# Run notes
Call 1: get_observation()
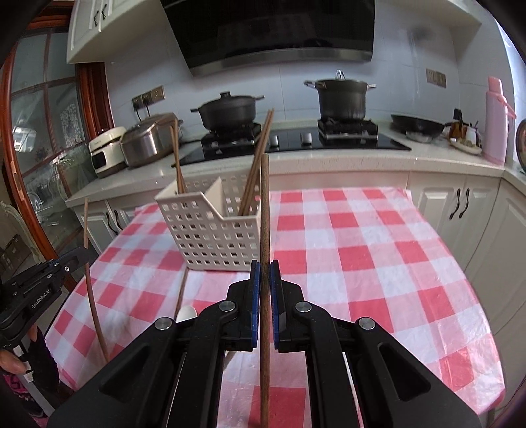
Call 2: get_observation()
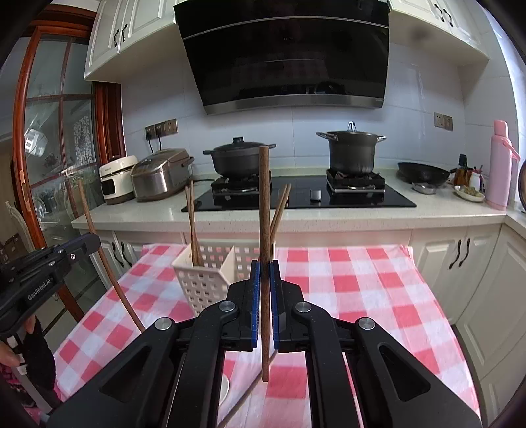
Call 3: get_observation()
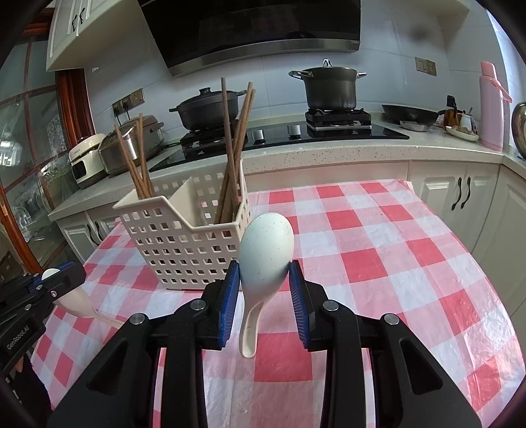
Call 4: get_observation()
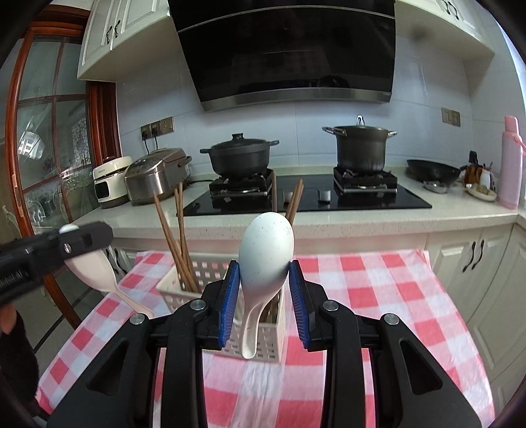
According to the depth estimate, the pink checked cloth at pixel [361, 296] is three hundred forty-five millimetres from the camera.
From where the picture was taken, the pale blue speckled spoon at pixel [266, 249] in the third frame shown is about one hundred fourteen millimetres away.
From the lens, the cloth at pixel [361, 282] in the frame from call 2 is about four hundred three millimetres away.
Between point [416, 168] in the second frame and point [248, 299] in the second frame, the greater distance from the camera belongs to point [416, 168] in the second frame.
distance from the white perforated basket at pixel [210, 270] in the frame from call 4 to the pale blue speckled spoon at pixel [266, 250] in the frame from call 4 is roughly one hundred ninety-seven millimetres
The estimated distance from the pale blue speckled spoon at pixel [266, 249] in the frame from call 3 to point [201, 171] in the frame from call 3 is one hundred seventy-five millimetres.
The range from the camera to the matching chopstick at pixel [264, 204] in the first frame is one hundred fifty-eight millimetres.
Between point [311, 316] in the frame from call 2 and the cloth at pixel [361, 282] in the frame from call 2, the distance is four hundred four millimetres.
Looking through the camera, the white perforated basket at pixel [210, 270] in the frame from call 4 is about two hundred eighty-four millimetres away.
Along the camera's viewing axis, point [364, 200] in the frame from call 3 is three hundred eighty-nine millimetres out.
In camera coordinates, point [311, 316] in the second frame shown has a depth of seventy millimetres.
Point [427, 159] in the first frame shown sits four hundred thirty-one millimetres from the camera.
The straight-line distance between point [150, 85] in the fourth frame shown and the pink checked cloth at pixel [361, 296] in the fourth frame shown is one thousand four hundred thirty-two millimetres.
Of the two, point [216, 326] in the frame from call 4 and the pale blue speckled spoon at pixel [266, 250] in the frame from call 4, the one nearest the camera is point [216, 326] in the frame from call 4.
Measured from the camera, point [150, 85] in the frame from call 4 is nine hundred six millimetres away.
